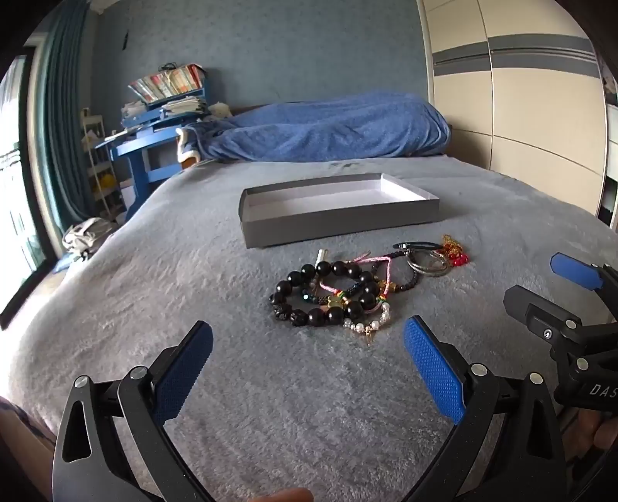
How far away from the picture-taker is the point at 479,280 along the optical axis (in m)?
0.201

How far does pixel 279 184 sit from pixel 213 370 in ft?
1.213

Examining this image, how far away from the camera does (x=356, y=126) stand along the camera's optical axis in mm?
1065

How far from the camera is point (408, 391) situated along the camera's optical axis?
11.5cm

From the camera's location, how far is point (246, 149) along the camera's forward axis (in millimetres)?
1025

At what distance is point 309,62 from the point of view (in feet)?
4.710

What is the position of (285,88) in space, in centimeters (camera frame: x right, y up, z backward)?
(-18.7, 131.4, -153.2)

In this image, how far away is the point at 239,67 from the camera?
138.4 centimetres

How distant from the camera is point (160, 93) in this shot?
1.211 meters

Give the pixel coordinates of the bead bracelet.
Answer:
[324, 294]

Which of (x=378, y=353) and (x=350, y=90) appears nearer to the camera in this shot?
(x=378, y=353)

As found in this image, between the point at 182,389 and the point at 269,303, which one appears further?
the point at 269,303

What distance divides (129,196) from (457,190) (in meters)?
2.167

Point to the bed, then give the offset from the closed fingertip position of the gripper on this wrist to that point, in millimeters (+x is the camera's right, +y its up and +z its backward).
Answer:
[154, 294], offset (-170, -8, -89)

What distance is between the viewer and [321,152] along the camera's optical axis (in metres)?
1.035

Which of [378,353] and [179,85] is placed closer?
[378,353]

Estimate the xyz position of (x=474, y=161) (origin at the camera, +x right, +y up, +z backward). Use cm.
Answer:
(124.5, 71.1, -137.5)

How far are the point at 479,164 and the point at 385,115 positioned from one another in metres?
0.916

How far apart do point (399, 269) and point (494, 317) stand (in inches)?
4.38
